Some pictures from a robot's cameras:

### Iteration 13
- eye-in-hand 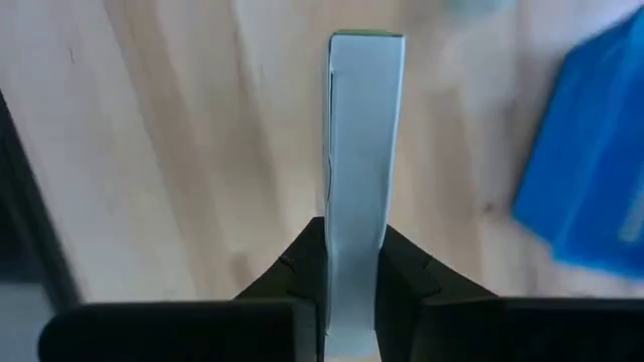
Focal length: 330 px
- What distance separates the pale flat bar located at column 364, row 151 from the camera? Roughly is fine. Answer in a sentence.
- I'd say 7cm.
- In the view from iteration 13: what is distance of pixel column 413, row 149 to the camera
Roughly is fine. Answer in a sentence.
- It's roughly 23cm from the lens.
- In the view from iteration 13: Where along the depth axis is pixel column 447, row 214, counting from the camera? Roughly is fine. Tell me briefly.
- Around 24cm.

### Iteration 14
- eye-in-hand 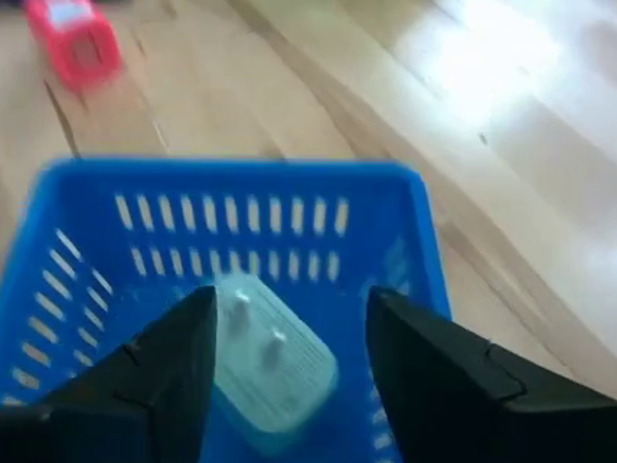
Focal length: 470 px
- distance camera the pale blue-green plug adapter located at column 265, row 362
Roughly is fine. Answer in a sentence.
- The camera is 12cm from the pale blue-green plug adapter located at column 265, row 362.
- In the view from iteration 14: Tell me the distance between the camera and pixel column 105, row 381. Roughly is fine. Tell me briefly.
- 6cm or so.
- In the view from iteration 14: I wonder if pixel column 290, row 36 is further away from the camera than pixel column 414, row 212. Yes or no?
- Yes.
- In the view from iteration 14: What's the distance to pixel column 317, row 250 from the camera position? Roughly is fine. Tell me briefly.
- About 17cm from the camera.
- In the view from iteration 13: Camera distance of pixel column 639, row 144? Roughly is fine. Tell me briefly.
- 24cm, roughly.
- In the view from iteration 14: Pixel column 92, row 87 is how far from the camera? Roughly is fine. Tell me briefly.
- Somewhere near 24cm.
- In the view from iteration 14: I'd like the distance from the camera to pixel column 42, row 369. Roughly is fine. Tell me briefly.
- Roughly 13cm.
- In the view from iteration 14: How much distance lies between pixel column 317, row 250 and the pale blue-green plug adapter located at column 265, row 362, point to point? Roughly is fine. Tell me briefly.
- Somewhere around 5cm.
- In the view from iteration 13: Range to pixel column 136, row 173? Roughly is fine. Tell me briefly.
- Maybe 21cm.
